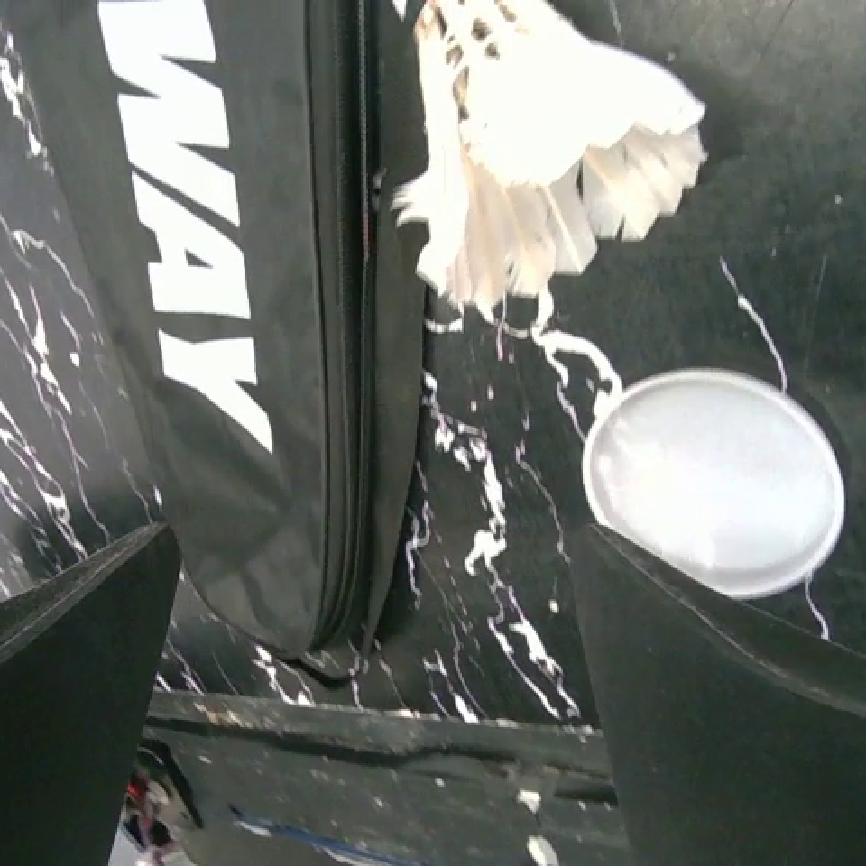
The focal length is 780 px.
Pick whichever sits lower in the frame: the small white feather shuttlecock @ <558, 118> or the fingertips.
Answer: the fingertips
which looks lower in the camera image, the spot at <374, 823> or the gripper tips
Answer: the spot at <374, 823>
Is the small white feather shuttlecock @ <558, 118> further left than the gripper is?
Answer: no
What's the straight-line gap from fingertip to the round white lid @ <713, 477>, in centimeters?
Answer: 10.9 centimeters
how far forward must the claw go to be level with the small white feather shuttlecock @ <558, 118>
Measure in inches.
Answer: 2.3 inches
